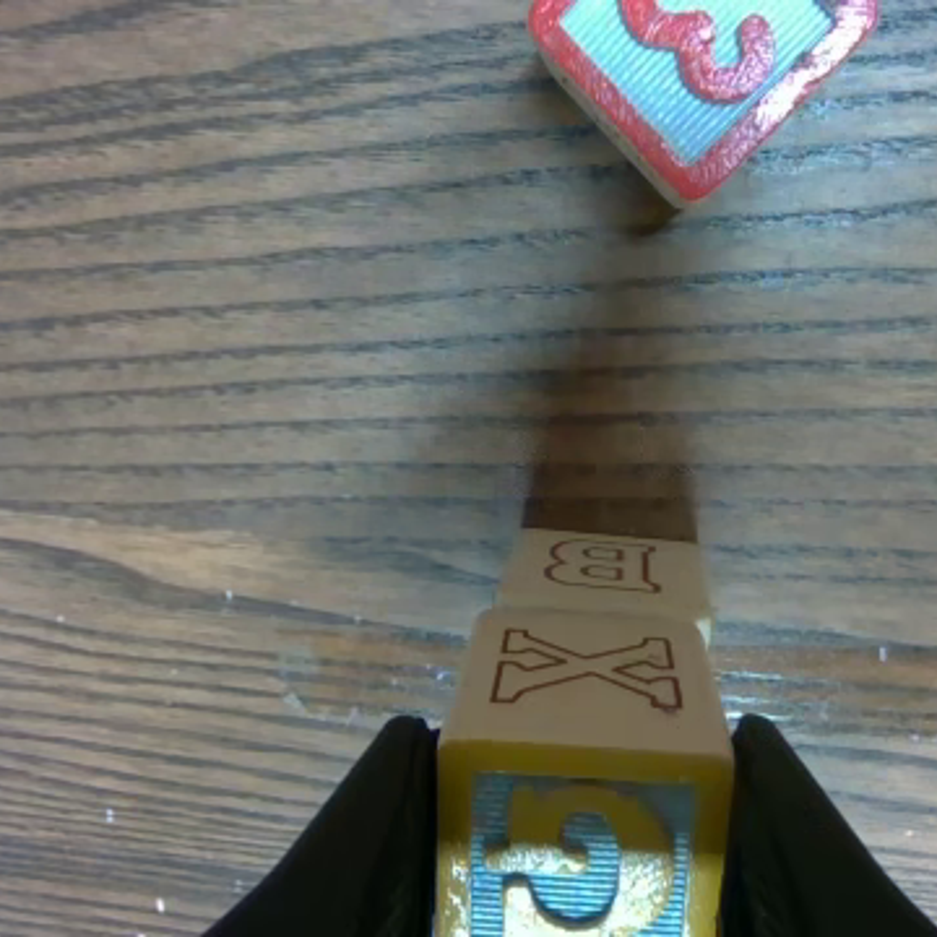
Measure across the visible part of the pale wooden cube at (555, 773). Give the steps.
Real size ≈ 2.9 cm
Opposite edges: (438, 772), (732, 776)
Apparent size = √((732 - 438)² + (776 - 772)²) = 294 px
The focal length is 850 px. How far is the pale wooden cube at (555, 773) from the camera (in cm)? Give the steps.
Depth = focal length · real size / apparent size = 850 · 2.9 / 294 = 8.4 cm
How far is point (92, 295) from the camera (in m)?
0.142
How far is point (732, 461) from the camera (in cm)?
13.9
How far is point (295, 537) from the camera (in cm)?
15.0
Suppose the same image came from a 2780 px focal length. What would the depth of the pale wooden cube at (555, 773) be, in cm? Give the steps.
Depth = focal length · real size / apparent size = 2780 · 2.9 / 294 = 27.4 cm
